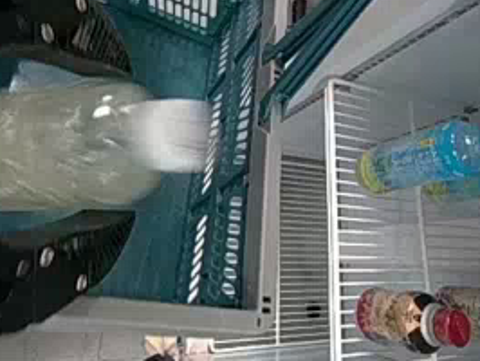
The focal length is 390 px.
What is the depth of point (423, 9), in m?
0.437
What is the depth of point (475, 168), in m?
0.432
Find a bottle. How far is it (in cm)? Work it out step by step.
Pixel: (405, 320)
Edge pixels: (356, 307), (470, 334)
Size in the image = √((470 − 356)² + (334 − 307)²) = 117 px
Real size ≈ 13.1 cm
Depth = focal length × real size ÷ size in the image = 390 × 13.1 ÷ 117 = 43.7 cm
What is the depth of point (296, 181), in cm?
106.6
